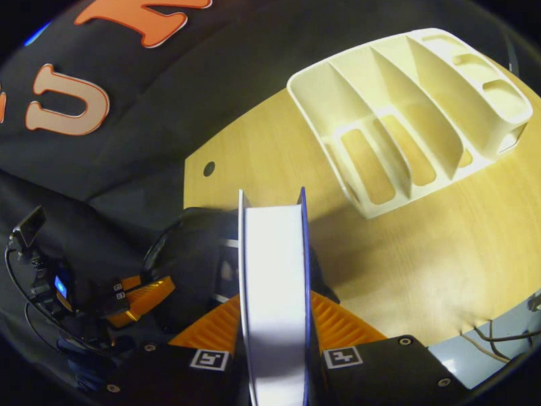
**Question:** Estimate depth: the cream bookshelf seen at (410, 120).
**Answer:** Approximately 32.9 cm.

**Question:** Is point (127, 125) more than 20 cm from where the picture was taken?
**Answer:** yes

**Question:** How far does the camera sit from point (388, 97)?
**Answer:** Roughly 33.3 cm from the viewpoint.

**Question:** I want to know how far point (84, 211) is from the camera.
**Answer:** I'd say 64.4 cm.

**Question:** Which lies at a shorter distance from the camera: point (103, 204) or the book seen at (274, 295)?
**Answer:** The book seen at (274, 295) is closer to the camera.

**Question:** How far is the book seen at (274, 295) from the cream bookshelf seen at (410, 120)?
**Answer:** They're about 42.6 cm apart.

